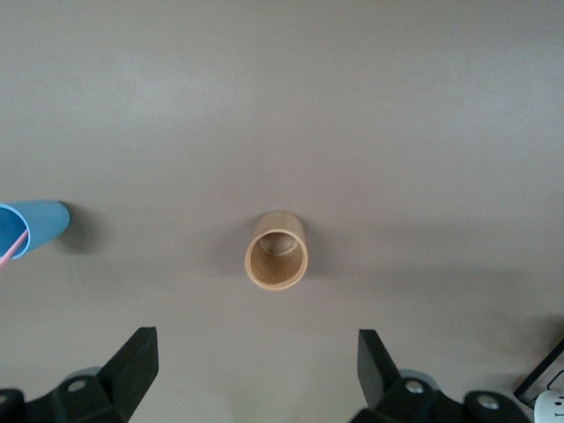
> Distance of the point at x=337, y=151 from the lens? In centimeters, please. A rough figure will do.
I'd estimate 52 centimeters.
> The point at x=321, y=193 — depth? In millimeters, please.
Maybe 537 millimeters.
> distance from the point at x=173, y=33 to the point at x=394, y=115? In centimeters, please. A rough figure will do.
Around 35 centimeters, point to point.
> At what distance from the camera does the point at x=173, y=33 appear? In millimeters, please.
Somewhere near 494 millimeters.
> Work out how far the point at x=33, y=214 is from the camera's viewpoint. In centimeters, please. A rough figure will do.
The camera is 47 centimeters from the point at x=33, y=214.
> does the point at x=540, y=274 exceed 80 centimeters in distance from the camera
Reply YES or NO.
NO.
